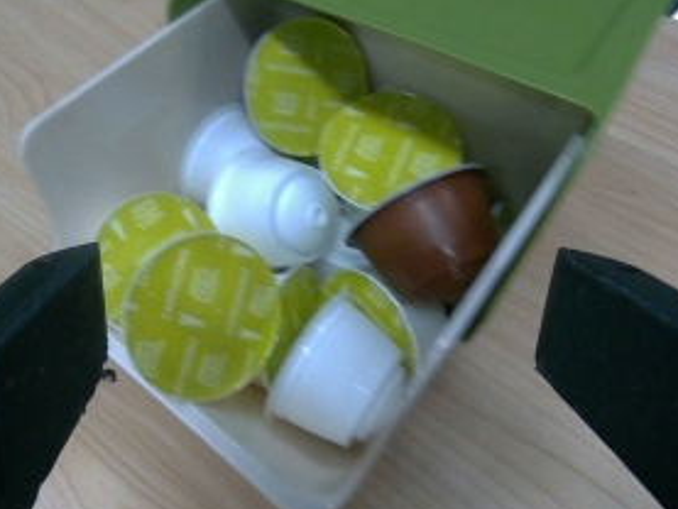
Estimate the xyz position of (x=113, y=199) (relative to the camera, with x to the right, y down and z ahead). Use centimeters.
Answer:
(-8.7, -2.1, 19.6)

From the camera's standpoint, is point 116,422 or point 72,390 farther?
point 116,422

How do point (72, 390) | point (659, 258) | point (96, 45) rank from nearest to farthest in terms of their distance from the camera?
point (72, 390)
point (659, 258)
point (96, 45)

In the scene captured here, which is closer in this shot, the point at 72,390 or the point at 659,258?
the point at 72,390

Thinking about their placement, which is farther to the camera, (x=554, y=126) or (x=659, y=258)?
(x=659, y=258)

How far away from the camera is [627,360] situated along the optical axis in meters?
0.080

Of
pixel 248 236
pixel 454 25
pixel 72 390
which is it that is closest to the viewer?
pixel 72 390

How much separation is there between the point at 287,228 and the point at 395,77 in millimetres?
79

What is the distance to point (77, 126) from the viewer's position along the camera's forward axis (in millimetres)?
165

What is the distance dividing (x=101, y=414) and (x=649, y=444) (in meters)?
0.198

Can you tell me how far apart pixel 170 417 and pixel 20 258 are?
12.0cm

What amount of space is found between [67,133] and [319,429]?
0.413 feet

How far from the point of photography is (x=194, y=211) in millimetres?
195

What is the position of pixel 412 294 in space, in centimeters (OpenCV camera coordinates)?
(2.3, 1.3, 17.6)

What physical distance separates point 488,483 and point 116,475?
0.143 m

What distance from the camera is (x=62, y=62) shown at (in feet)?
1.148

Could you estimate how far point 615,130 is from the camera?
13.42 inches

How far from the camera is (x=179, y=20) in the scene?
18.2 cm

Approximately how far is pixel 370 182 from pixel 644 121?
0.232 meters

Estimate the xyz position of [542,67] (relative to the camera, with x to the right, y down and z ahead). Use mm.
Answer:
(56, -53, 158)

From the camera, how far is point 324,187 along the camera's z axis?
20.1 cm

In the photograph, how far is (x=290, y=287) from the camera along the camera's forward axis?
198 millimetres

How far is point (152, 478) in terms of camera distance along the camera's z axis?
0.199 m
